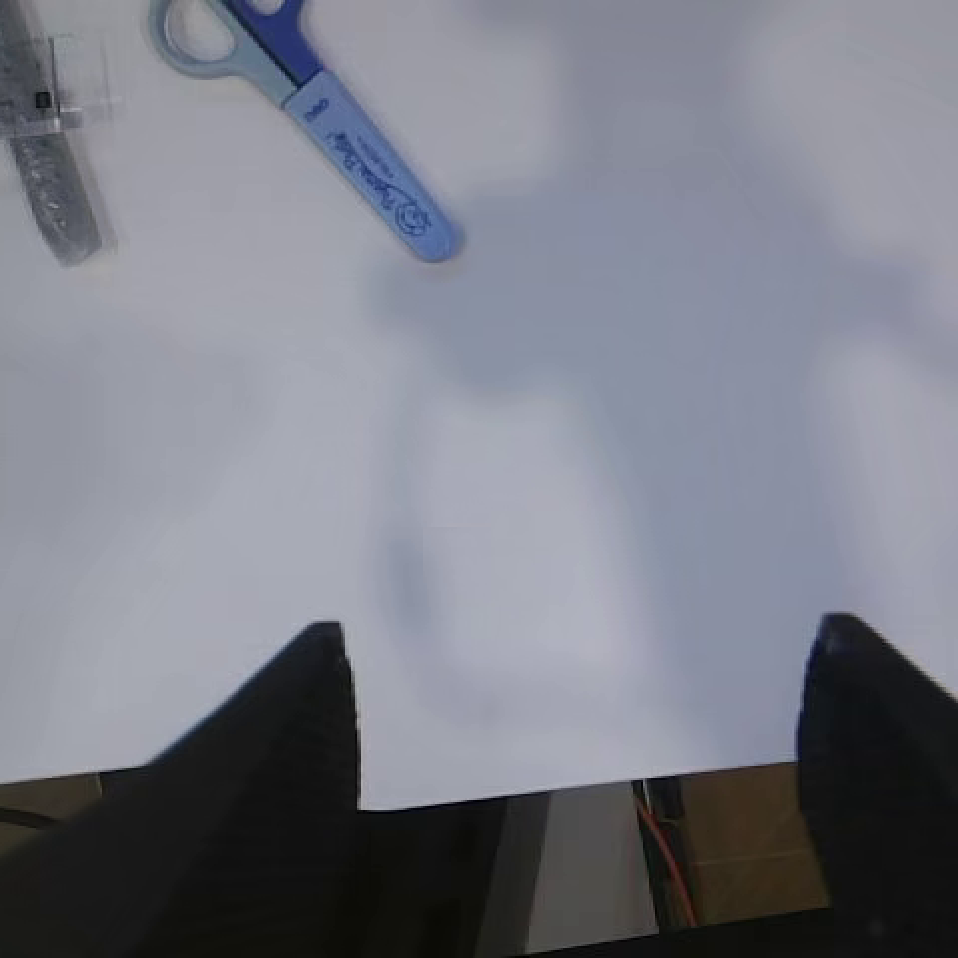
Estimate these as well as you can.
- Relative to the TCP, is the scissors located at (x=274, y=58) off to the right?
- no
- How much further along its pointing direction must the tool tip go to reach the level of the scissors located at (x=274, y=58)? No need to be exact.
- 234 mm.
